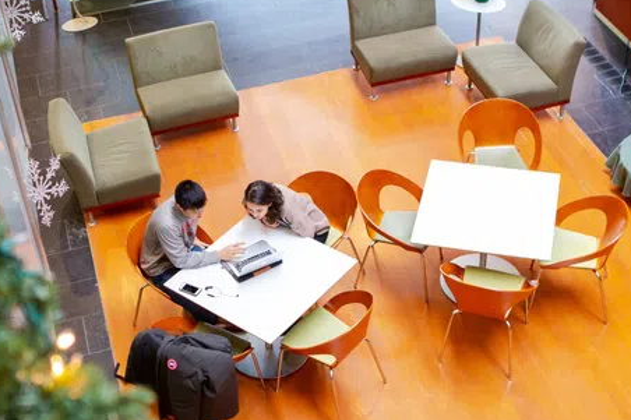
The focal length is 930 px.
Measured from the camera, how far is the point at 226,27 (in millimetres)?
10199

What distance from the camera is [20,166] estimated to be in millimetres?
6839

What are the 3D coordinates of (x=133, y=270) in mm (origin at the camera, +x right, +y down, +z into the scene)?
(-1435, 473, 7224)

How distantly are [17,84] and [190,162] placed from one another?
2.26m

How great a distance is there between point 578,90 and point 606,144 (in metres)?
0.87

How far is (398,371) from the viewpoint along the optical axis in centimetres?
635

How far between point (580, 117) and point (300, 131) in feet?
8.37

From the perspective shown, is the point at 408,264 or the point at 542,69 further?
the point at 542,69

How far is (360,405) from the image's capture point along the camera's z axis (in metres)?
6.14

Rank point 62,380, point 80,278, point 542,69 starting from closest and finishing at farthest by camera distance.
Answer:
point 62,380, point 80,278, point 542,69

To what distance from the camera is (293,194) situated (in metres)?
6.30

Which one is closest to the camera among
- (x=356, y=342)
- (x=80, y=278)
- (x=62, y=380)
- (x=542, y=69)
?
(x=62, y=380)

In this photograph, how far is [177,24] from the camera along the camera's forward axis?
10.2m

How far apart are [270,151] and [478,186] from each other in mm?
2301

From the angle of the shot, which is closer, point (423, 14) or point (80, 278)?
point (80, 278)

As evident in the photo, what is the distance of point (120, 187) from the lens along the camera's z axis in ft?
24.4

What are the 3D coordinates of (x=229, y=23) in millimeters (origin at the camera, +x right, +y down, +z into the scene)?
(-957, -2082, 10271)

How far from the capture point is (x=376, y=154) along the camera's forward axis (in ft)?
27.0

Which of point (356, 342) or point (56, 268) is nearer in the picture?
point (356, 342)

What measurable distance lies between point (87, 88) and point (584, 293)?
5.25m

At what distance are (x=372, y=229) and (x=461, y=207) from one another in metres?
0.66

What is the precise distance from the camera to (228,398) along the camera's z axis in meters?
5.49

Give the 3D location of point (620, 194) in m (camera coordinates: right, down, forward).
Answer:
(2.47, -0.12, 7.64)
